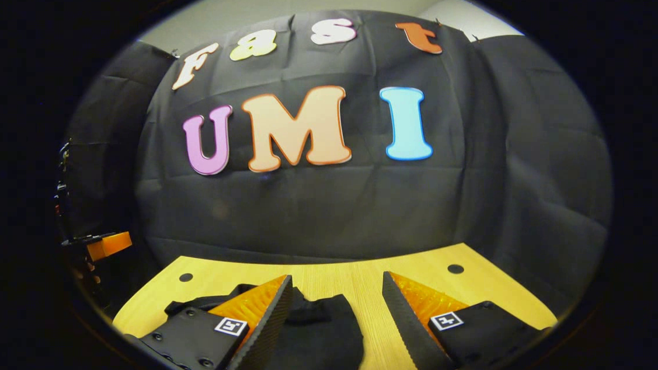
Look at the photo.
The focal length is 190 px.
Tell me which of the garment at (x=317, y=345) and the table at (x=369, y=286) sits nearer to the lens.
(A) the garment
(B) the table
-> A
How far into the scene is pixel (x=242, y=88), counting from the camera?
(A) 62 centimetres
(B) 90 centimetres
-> A
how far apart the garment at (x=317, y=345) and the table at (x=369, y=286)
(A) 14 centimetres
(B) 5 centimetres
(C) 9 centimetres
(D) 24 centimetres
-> D
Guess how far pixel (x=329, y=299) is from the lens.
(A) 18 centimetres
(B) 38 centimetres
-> B
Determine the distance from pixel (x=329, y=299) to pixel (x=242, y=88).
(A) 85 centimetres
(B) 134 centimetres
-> A
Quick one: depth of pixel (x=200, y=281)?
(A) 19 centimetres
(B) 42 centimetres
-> B
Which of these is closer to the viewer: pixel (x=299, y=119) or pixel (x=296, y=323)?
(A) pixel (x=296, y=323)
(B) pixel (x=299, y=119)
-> A
